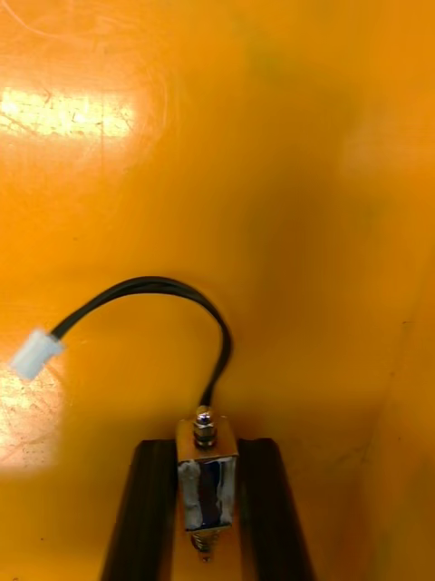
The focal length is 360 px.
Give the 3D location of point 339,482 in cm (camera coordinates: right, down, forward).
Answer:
(4.3, 6.7, 11.7)

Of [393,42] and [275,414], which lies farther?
[275,414]

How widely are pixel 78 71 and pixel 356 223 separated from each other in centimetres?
7.2

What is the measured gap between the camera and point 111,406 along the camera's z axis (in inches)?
3.86

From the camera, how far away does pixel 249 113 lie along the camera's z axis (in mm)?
78

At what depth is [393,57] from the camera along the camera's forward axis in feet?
0.25

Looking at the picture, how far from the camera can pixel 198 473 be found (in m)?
0.09

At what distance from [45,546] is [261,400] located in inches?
3.31

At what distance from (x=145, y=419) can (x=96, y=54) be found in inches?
3.55

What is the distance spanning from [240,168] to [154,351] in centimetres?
5.1

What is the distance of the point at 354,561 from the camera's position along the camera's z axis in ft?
0.39

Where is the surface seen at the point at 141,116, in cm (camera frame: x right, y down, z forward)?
(-1.4, -3.5, 7.6)

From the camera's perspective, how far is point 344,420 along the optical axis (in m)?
0.11

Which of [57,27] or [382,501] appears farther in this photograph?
[382,501]

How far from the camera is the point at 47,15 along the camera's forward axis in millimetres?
68

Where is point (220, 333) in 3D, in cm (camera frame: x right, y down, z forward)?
(0.3, 1.4, 9.4)

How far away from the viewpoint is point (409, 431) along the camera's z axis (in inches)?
4.00

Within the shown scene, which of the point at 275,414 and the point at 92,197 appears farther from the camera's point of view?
the point at 275,414

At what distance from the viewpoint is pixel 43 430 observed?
0.322 ft

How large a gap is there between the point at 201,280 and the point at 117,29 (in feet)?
0.18

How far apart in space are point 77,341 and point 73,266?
2.0 cm
